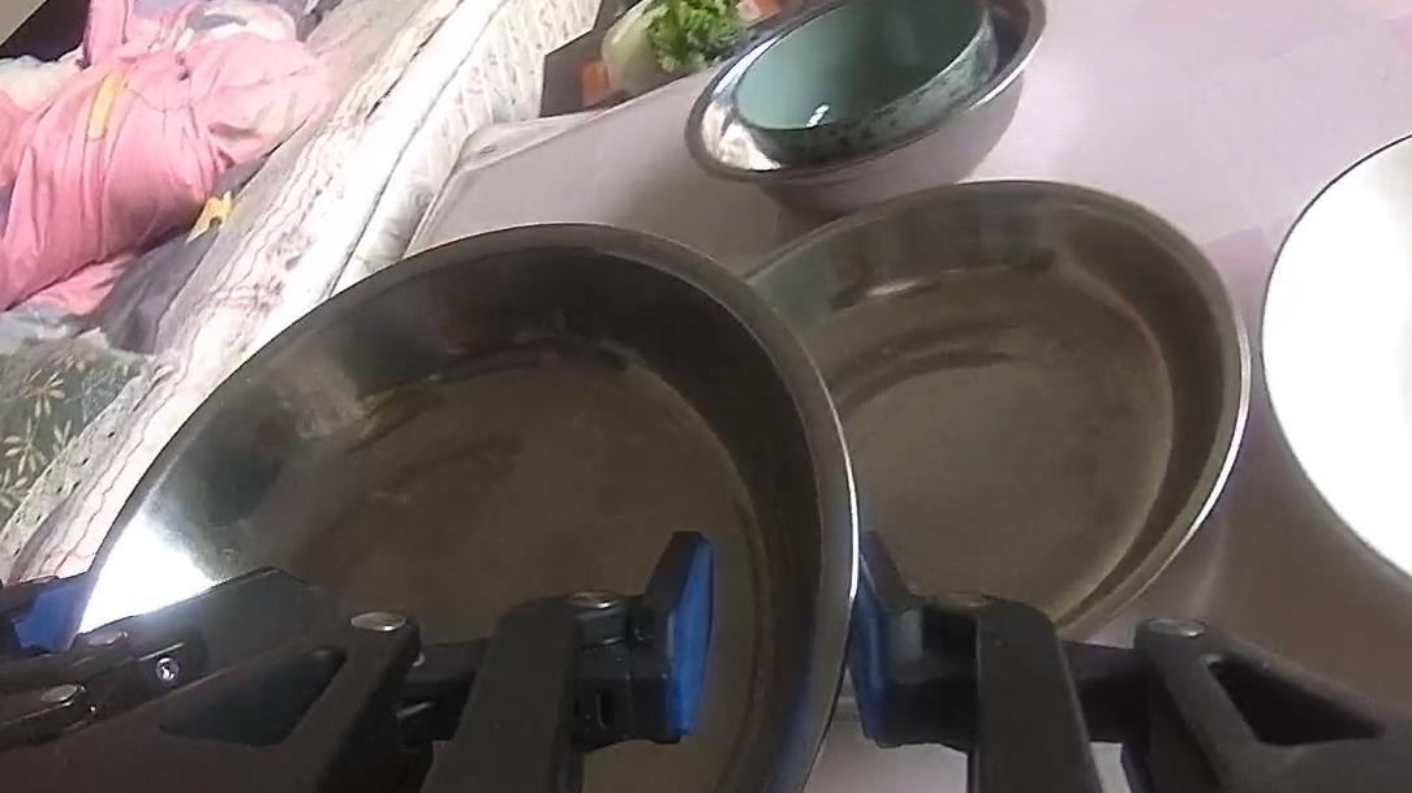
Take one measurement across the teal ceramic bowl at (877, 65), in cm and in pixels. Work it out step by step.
True size ≈ 11.5 cm
Edge pixels: (743, 126), (989, 17)
Apparent size = √((989 - 743)² + (126 - 17)²) = 269 px
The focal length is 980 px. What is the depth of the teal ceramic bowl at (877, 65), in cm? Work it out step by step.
Depth = focal length · true size / apparent size = 980 · 11.5 / 269 = 41.9 cm
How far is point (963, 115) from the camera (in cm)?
35.8
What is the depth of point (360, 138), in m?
0.77
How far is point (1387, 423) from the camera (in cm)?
23.0
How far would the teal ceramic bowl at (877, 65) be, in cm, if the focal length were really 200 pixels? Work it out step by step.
Depth = focal length · true size / apparent size = 200 · 11.5 / 269 = 8.6 cm
